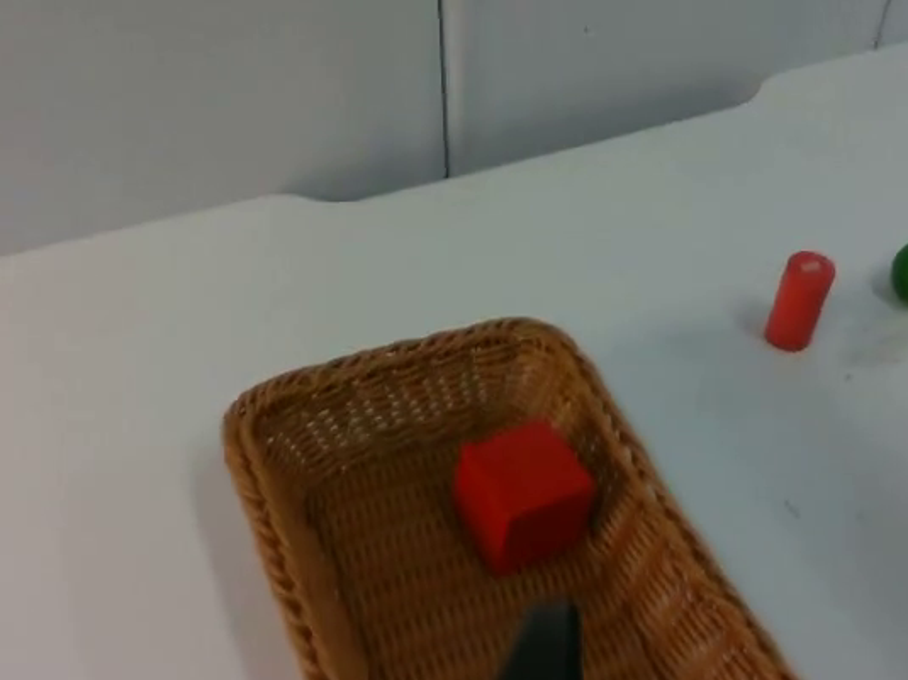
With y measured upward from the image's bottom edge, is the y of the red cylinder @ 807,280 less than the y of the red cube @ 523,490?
no
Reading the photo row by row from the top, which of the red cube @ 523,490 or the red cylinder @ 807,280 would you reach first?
the red cylinder
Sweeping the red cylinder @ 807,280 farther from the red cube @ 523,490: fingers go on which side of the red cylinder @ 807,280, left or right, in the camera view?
left
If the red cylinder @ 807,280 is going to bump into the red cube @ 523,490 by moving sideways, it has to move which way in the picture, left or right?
left
